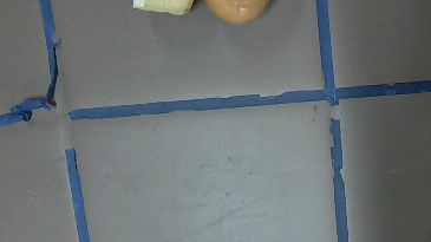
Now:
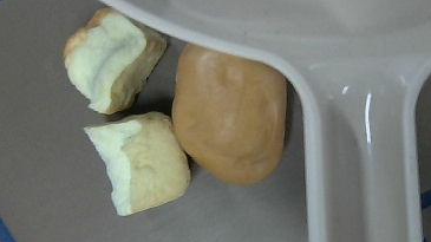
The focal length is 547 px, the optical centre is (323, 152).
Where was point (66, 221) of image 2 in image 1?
[92, 3]
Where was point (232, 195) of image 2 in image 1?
[216, 33]
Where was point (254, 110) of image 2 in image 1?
out of view
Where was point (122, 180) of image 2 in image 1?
out of view
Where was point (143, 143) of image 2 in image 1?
out of view
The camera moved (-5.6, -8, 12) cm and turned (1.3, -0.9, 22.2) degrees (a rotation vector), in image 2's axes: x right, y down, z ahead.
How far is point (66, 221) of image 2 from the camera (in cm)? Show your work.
Same point in image 1: (92, 3)
Lens distortion: small
With the camera's turn undone = (92, 3) rotated by (-1.3, 0.9, -22.2) degrees = (66, 112)
Shift in y = 112 - 221 = -109 px
Pixels from centre = 112 - 152 = -40 px
Depth = (focal length × move down - pixels from centre × move ahead) / shift = (547 × (-8) - (-40) × 12) / (-109) = (-4376 - (-480)) / (-109) = -3896 / (-109) = 35.7 cm
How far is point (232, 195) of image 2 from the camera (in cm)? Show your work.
Same point in image 1: (216, 33)
Lens distortion: small
With the camera's turn undone = (216, 33) rotated by (-1.3, 0.9, -22.2) degrees = (191, 93)
Shift in y = 93 - 195 = -102 px
Pixels from centre = 93 - 152 = -59 px
Depth = (focal length × move down - pixels from centre × move ahead) / shift = (547 × (-8) - (-59) × 12) / (-102) = (-4376 - (-708)) / (-102) = -3668 / (-102) = 36.0 cm
